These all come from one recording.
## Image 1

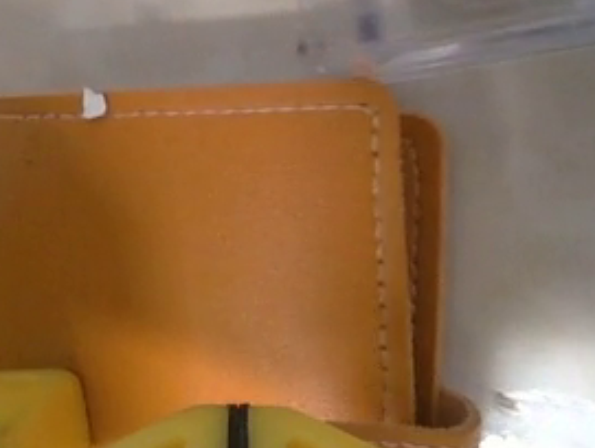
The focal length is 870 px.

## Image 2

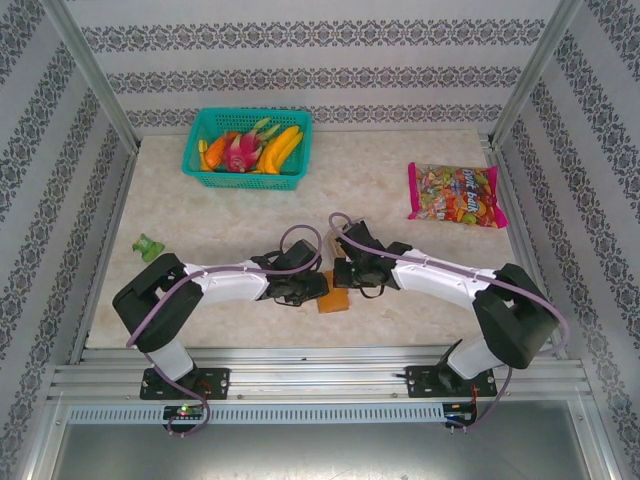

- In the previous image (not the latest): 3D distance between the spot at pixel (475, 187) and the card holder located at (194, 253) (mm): 43
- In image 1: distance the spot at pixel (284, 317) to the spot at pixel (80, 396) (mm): 37
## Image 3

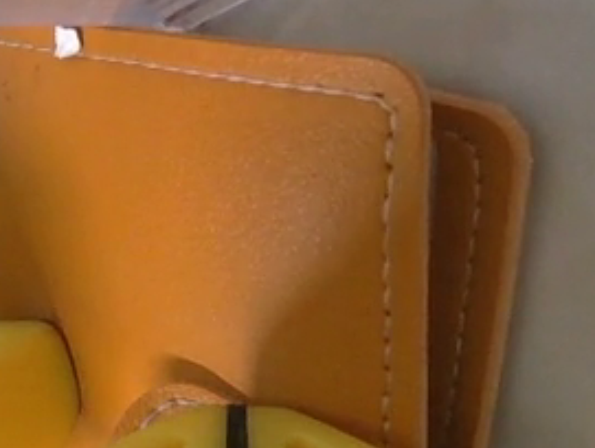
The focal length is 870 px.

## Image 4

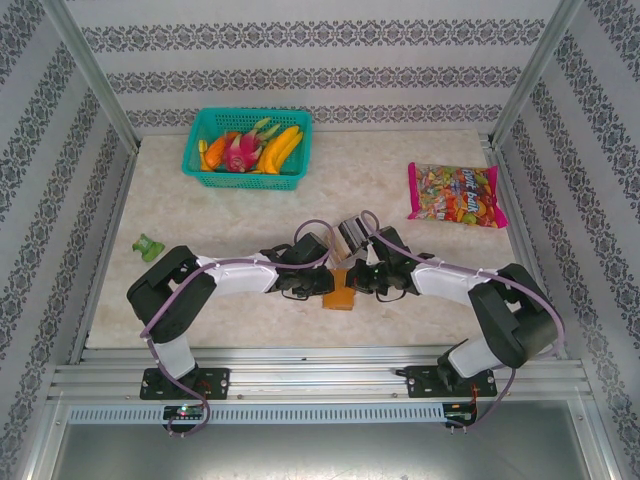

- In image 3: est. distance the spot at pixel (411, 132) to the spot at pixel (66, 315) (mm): 60
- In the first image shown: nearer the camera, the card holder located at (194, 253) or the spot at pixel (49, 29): card holder located at (194, 253)
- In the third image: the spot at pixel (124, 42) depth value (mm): 93
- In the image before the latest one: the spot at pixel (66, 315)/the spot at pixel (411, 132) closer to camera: spot at pixel (411, 132)
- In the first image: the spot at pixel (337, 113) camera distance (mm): 114
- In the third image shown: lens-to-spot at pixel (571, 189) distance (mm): 87
